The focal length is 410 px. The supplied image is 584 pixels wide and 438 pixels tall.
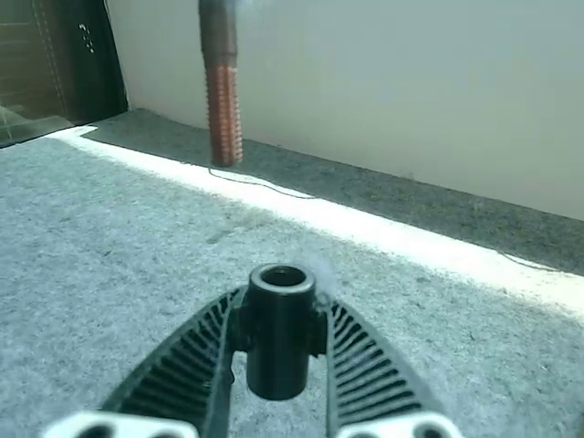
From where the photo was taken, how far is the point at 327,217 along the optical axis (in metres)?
0.42

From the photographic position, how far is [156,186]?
0.49 metres

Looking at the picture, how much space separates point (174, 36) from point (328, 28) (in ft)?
0.87

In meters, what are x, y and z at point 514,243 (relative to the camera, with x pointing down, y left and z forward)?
(0.022, -0.197, 0.384)

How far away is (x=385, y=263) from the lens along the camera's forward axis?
35.9 cm

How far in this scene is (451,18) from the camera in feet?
1.33

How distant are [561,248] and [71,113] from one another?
2.406 ft

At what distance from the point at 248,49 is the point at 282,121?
0.10 m

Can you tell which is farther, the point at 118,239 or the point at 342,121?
the point at 342,121

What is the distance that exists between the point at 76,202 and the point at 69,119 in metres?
0.32

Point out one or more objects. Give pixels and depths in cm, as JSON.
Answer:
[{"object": "upright black sleeve", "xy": [276, 351], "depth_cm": 10.7}]

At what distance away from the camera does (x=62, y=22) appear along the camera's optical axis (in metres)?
0.64

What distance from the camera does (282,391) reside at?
11.2cm

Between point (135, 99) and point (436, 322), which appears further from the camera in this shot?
point (135, 99)

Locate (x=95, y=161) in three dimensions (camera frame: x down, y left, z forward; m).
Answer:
(-0.079, 0.278, 0.554)

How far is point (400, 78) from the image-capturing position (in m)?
0.46

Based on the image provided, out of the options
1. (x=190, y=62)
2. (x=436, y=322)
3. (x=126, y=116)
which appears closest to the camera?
(x=436, y=322)

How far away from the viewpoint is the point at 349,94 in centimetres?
50.1
